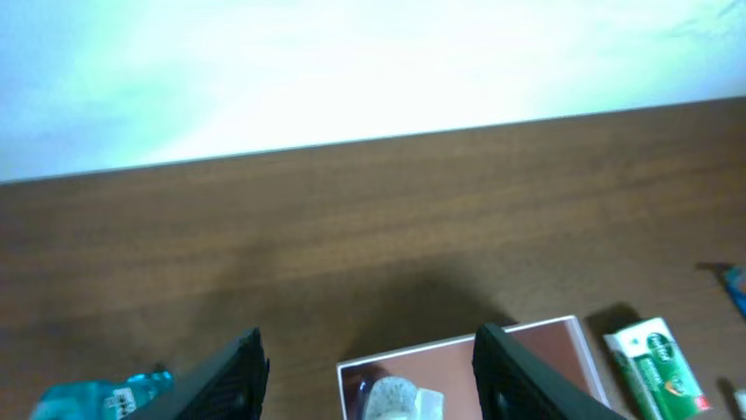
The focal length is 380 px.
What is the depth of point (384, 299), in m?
0.381
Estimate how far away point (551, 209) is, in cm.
43.9
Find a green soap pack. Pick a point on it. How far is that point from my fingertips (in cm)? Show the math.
Where the fingertips would meet: at (369, 344), depth: about 9.5 cm
Green soap pack: at (648, 356), depth: about 35.8 cm
Ahead = object depth - fingertip depth = 35.8 - 9.5 = 26.3 cm
Right of the fingertips: about 26.4 cm
Down from the fingertips: about 10.6 cm
Straight-line distance = sqrt(ahead^2 + right^2 + down^2) = sqrt(26.3^2 + 26.4^2 + 10.6^2) = 38.7 cm
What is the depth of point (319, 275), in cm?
38.4
